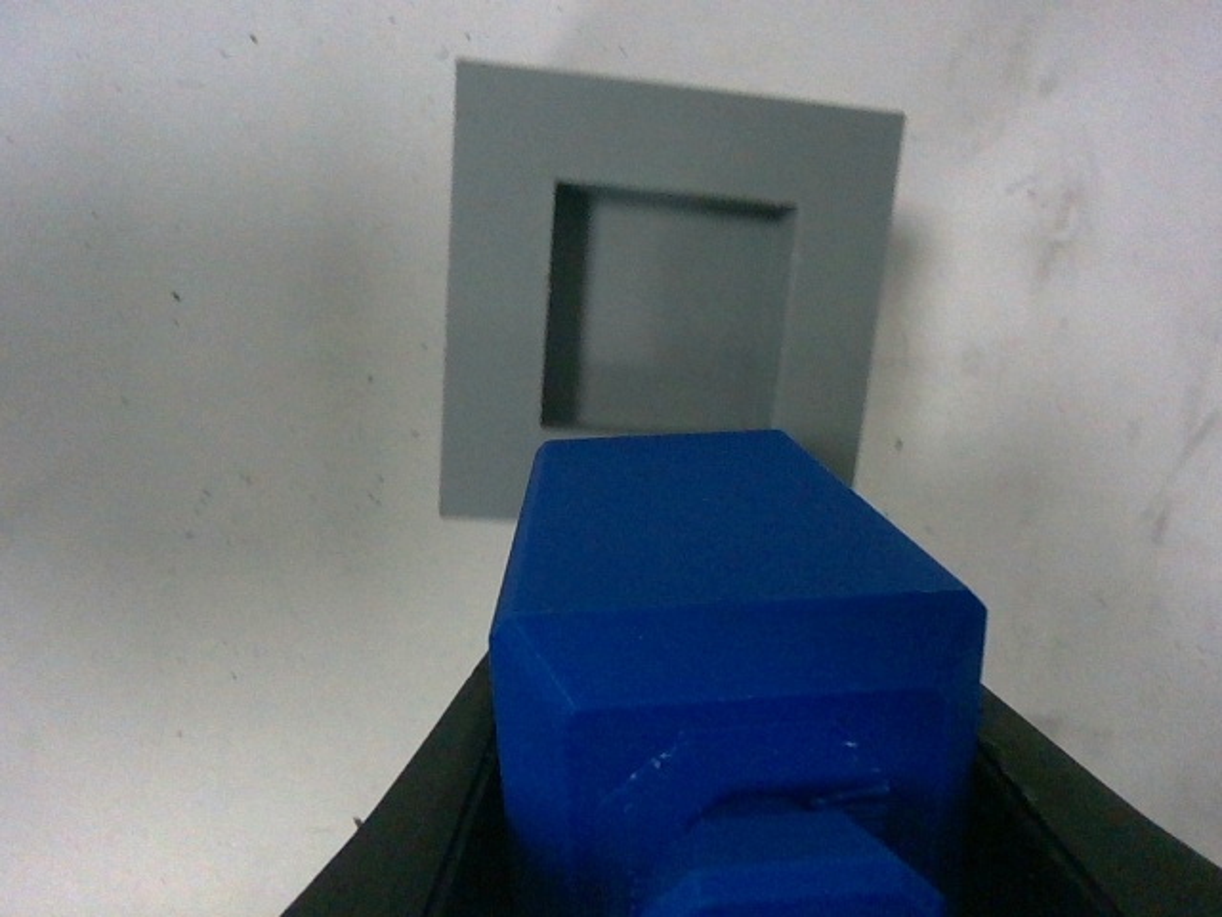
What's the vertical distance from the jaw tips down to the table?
0.142 meters.
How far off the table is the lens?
0.234 meters.
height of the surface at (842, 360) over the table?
0.074 meters.
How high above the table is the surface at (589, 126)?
0.075 meters.
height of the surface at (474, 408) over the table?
0.074 meters.
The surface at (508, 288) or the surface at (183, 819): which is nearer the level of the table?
The surface at (183, 819).
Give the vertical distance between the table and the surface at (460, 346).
0.073 meters.
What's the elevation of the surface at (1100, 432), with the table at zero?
0.000 meters.
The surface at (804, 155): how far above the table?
0.076 meters.
